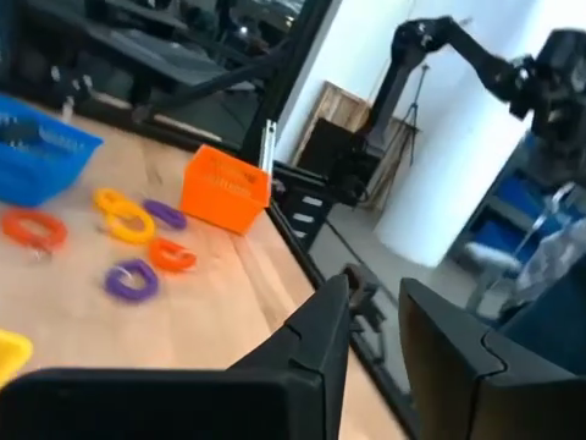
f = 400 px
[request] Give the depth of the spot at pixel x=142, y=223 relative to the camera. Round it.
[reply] Roughly 47 centimetres from the viewpoint.
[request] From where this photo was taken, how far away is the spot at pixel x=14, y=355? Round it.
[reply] Approximately 25 centimetres.
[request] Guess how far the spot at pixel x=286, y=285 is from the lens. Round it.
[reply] Its depth is about 48 centimetres.
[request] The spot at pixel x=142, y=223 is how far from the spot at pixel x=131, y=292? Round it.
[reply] They're about 13 centimetres apart.
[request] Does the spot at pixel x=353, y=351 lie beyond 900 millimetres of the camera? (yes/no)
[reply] No.
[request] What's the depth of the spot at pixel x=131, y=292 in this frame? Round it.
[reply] Close to 36 centimetres.
